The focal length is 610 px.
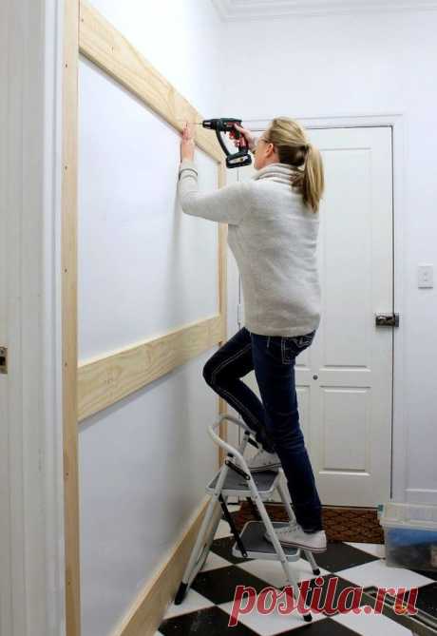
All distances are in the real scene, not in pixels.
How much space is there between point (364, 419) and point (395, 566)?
89 cm

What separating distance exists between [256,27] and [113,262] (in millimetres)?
2207

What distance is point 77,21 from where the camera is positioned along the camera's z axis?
1454 mm

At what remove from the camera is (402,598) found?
2350mm

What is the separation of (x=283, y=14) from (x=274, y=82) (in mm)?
354

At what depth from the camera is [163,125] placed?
7.14ft

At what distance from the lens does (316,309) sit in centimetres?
220

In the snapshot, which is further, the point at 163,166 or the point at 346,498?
the point at 346,498

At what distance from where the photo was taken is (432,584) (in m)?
2.47

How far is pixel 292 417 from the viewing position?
7.27 ft

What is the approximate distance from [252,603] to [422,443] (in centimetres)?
145

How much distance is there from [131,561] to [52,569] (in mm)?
553

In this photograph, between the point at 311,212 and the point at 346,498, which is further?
the point at 346,498

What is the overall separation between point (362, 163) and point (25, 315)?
2.43 metres

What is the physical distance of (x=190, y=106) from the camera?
8.23ft

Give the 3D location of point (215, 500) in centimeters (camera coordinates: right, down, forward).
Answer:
(-1, 68, 229)

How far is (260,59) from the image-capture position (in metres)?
3.34

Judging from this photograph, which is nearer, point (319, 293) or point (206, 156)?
point (319, 293)

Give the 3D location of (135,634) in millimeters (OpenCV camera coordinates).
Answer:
(-255, 971, 1885)

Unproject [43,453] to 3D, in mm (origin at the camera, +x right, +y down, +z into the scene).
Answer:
(-385, 299, 1350)

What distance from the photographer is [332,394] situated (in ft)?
11.0
